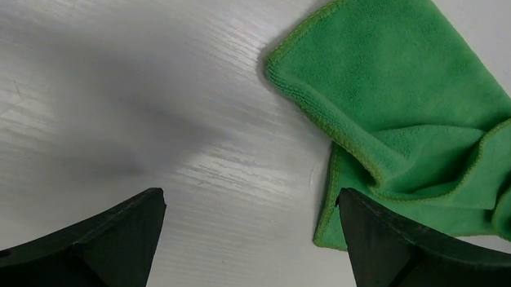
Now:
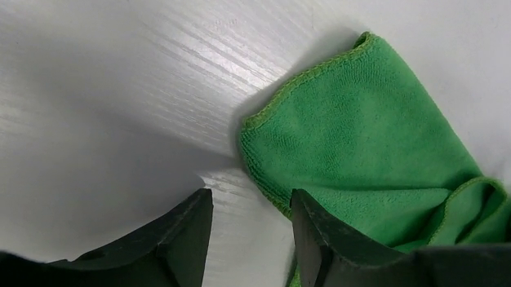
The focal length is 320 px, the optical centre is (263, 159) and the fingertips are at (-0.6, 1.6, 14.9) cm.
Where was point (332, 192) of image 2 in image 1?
[358, 128]
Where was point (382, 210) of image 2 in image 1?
[413, 150]
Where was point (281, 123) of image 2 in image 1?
[301, 59]
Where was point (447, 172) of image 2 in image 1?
[480, 111]
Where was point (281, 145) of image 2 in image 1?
[303, 80]
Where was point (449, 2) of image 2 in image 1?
out of view
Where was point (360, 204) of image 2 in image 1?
[389, 142]
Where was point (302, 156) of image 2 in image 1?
[324, 92]
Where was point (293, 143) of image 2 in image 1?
[314, 79]
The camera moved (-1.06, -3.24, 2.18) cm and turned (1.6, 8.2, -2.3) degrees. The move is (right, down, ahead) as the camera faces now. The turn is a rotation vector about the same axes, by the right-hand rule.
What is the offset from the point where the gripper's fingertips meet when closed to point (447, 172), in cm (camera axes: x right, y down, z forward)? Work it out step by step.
Same point in image 1: (480, 111)
Lens distortion: small
With the camera's turn undone = (480, 111) rotated by (-1.6, -8.2, 2.3) degrees = (419, 131)
Parallax in y = 131 - 172 = -41 px
Pixels from centre = 131 - 159 = -28 px
Depth = (focal length * move down - pixels from centre * move ahead) / parallax = (320 * (-3.24) - (-28) * 2.18) / (-41) = (-1036.8 - (-61.04)) / (-41) = -975.76 / (-41) = 23.8 cm
Right of the camera ~ 13.8 cm
Down from the camera ~ 1.0 cm
Offset = (right, down, depth) - fingertips = (13.8, 1.0, 23.8) - (-0.6, 1.6, 14.9) = (14.4, -0.6, 8.9) cm
Would closing now pinch that exact spot? no
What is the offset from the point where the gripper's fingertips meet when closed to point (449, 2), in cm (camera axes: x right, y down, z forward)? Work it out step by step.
Same point in image 1: out of view, so can't triangulate
Estimated depth ~ 18.2 cm
Right of the camera = (x - centre x) * depth / focal length = (449 - 263) * 18.2 / 320 = 10.6 cm
Down from the camera = (y - centre y) * depth / focal length = (2 - 159) * 18.2 / 320 = -8.9 cm
Offset = (right, down, depth) - fingertips = (10.6, -8.9, 18.2) - (-0.6, 1.6, 14.9) = (11.2, -10.5, 3.3) cm
Would closing now pinch that exact spot? no
